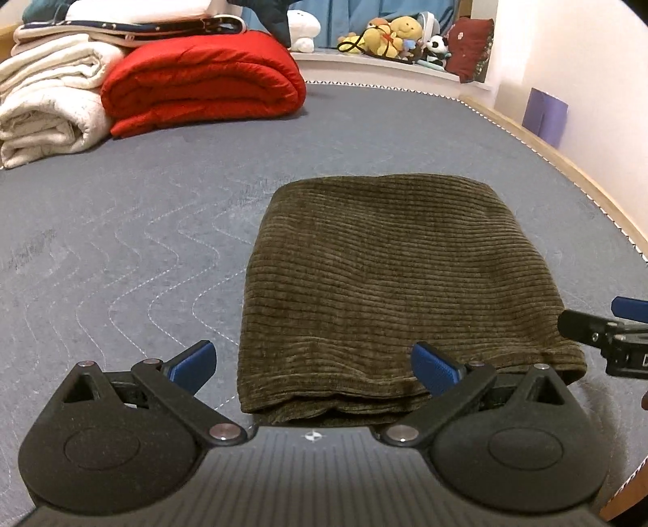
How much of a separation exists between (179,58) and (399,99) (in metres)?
0.878

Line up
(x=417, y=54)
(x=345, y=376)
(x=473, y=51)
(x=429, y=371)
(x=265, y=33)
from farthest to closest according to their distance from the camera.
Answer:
(x=417, y=54) → (x=473, y=51) → (x=265, y=33) → (x=345, y=376) → (x=429, y=371)

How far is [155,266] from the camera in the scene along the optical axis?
1.135 feet

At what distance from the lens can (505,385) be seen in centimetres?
7.9

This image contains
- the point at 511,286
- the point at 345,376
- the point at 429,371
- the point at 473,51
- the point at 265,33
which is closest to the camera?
the point at 429,371

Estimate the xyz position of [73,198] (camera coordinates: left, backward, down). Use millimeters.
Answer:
(513, -469, -153)

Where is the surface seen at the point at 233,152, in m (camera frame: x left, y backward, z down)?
(0.181, -0.604, -0.258)

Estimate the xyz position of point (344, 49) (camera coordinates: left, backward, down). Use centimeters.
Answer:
(-15.9, -133.5, -122.3)

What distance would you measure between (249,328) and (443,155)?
0.660 metres

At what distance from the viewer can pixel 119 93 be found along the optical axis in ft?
1.985

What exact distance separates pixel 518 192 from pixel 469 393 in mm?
683

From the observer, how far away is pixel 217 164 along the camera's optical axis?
0.560m

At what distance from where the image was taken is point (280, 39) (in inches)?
29.83

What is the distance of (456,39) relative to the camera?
3.673ft

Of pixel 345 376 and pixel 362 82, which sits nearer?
pixel 345 376

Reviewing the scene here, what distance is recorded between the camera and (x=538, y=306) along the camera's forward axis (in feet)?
0.776

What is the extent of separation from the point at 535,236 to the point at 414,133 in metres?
0.462

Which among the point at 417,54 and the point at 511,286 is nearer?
the point at 511,286

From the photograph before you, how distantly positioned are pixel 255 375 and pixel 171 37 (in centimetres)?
96.2

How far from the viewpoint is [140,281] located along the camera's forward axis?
1.070 feet

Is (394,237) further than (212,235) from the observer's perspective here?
No

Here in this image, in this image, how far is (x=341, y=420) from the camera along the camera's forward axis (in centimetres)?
19.0

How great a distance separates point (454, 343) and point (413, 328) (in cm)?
3.9
